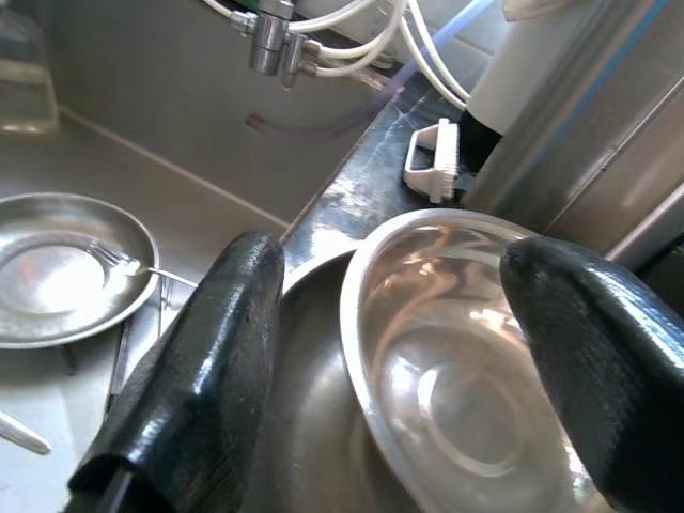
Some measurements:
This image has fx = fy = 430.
Less than 4 inches between the lens and the spot at pixel 673,64? Write 1 for yes and 0 for no.
0
What's the depth of the spot at pixel 75,416 in this frame in inches?
13.5
Can you tell how far the spot at pixel 662,21 is from the camera in inches?
7.0
How much distance separates the camera from the spot at pixel 400,467 in inches?
3.8
Estimate how far the spot at pixel 400,467 lies from the spot at pixel 75,416 in the physical scene. Use inches.
13.6
Estimate the distance that separates the spot at pixel 627,104 and the spot at pixel 591,195. Use inches.
1.8
Which of these two is further from the camera: the spot at pixel 452,156, the spot at pixel 591,195?
spot at pixel 452,156
